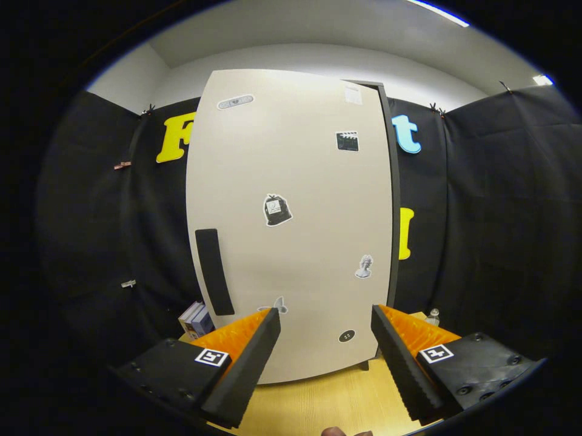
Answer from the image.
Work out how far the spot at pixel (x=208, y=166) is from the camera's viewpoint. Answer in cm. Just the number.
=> 25.1
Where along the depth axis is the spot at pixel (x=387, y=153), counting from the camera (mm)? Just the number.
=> 318
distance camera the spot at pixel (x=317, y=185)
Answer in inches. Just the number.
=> 11.4
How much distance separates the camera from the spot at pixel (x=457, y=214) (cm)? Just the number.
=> 76.1
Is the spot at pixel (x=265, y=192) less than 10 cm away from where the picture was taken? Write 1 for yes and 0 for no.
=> 0
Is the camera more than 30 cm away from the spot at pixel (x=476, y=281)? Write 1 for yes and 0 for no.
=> 1
